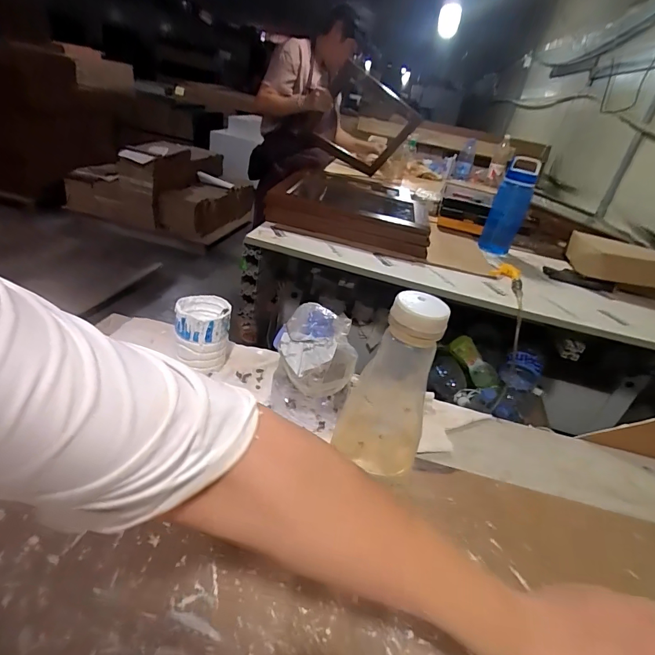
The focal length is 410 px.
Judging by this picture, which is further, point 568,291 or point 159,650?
point 568,291

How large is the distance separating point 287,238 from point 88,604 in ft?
3.133

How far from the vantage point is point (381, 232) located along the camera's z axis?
119.1 cm

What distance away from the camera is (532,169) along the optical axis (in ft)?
3.949

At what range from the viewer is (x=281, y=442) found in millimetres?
220

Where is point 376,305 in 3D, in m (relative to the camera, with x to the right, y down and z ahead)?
(0.177, -0.081, 1.487)

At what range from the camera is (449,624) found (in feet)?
0.767

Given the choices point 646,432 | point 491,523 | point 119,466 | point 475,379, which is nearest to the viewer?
point 119,466

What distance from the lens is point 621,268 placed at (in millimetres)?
1203

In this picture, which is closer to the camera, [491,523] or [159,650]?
[159,650]

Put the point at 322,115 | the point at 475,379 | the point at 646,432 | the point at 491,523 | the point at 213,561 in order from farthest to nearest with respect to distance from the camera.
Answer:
the point at 322,115, the point at 475,379, the point at 646,432, the point at 491,523, the point at 213,561

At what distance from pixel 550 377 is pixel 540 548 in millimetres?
1198

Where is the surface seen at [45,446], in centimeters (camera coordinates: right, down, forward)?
(-11.0, 4.6, 16.1)

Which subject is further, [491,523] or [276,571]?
[491,523]

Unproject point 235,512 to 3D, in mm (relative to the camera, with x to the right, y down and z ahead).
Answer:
(-49, 99, 220)

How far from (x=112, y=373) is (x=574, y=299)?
1.278 metres

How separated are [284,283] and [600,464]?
1.091 meters

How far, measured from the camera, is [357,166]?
2152mm

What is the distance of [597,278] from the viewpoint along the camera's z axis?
1209mm

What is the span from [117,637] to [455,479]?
0.339 m

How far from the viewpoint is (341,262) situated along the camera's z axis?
1.068 metres

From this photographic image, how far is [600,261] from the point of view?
4.012 ft

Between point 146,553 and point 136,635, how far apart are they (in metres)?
0.058
